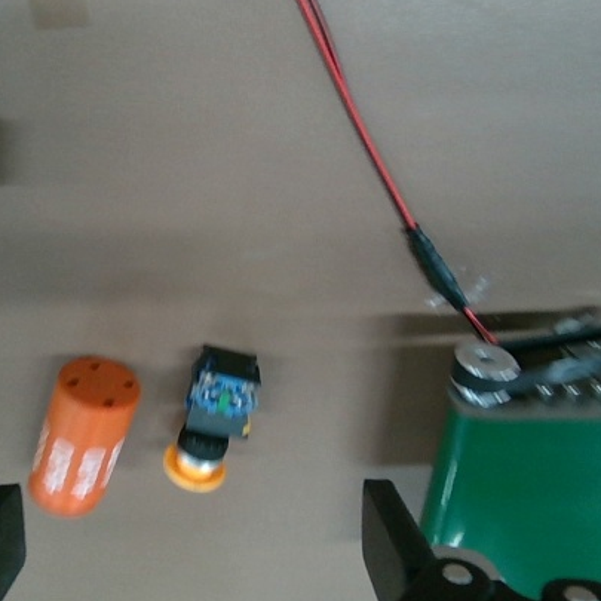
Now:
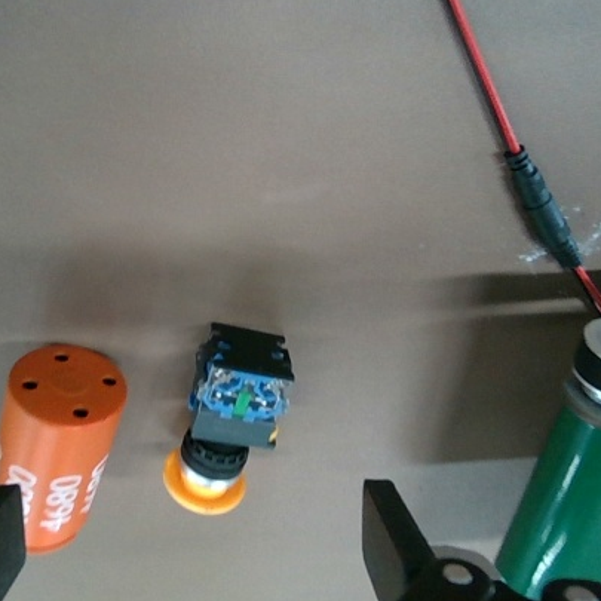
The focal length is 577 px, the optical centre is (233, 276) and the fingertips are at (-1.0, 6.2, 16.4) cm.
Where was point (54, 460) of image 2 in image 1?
[87, 436]
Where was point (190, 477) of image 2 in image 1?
[184, 461]
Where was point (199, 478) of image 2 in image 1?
[191, 462]
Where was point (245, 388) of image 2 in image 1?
[226, 390]
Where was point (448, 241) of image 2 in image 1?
[373, 288]
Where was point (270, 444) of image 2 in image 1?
[244, 437]
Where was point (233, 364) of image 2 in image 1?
[218, 370]
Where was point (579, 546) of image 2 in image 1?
[469, 515]
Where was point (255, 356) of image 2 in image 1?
[234, 367]
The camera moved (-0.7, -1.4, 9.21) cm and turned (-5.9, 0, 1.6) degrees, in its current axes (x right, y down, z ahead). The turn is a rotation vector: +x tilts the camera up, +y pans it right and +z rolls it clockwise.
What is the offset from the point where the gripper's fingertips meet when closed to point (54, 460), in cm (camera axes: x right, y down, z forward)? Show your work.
In image 1: (87, 436)
Lens distortion: small
With the camera's turn undone = (87, 436) rotated by (5.9, 0, -1.6) degrees = (94, 377)
Shift in y = 377 - 460 = -83 px
Pixels from centre = 377 - 276 = 101 px
Depth = (focal length · move down - pixels from centre · move ahead) / shift = (577 · (-1.4) - 101 · 9.21) / (-83) = (-807.8 - 930.21) / (-83) = -1738.01 / (-83) = 20.9 cm
Right of the camera = (x - centre x) · depth / focal length = (54 - 233) · 20.9 / 577 = -6.5 cm
Down from the camera = (y - centre y) · depth / focal length = (460 - 276) · 20.9 / 577 = 6.7 cm
From the fingertips = (right, down, depth) - fingertips = (-6.5, 6.7, 20.9) - (-1.0, 6.2, 16.4) = (-5.5, 0.5, 4.5) cm
Between the fingers? no
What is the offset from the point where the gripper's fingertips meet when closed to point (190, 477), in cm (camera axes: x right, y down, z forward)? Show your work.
In image 1: (184, 461)
Lens distortion: small
With the camera's turn undone = (184, 461) rotated by (5.9, 0, -1.6) degrees = (190, 399)
Shift in y = 399 - 477 = -78 px
Pixels from centre = 399 - 276 = 123 px
Depth = (focal length · move down - pixels from centre · move ahead) / shift = (577 · (-1.4) - 123 · 9.21) / (-78) = (-807.8 - 1132.83) / (-78) = -1940.63 / (-78) = 24.9 cm
Right of the camera = (x - centre x) · depth / focal length = (190 - 233) · 24.9 / 577 = -1.9 cm
Down from the camera = (y - centre y) · depth / focal length = (477 - 276) · 24.9 / 577 = 8.7 cm
From the fingertips = (right, down, depth) - fingertips = (-1.9, 8.7, 24.9) - (-1.0, 6.2, 16.4) = (-0.9, 2.5, 8.5) cm
Between the fingers? no
